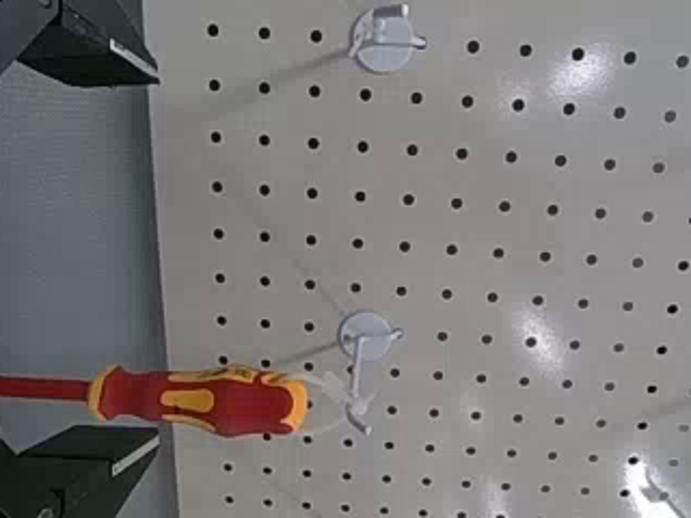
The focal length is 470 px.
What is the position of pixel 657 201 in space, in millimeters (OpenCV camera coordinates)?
(186, -34, 263)

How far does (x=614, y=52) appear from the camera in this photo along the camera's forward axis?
0.245m

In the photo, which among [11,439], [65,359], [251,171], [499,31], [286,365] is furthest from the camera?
[11,439]

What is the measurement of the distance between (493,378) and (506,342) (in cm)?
2.8

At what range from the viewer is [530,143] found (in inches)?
10.35

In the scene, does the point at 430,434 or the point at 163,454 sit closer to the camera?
the point at 430,434

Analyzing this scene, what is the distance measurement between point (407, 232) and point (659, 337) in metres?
0.179

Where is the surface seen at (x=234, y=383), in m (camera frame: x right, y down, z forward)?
(-0.051, 0.057, 0.220)

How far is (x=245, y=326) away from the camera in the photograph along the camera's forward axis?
0.314 m

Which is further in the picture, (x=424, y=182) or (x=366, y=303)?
(x=366, y=303)

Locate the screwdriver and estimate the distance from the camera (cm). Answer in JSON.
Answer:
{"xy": [195, 400], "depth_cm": 21.9}

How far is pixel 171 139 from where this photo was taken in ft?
0.940

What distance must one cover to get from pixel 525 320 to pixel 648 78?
15.7 cm

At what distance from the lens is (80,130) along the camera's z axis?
318 millimetres

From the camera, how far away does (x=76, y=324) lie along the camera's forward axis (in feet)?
1.180

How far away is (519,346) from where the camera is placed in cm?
29.7

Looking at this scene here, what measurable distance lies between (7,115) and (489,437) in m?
0.384

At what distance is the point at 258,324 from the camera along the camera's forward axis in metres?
0.313
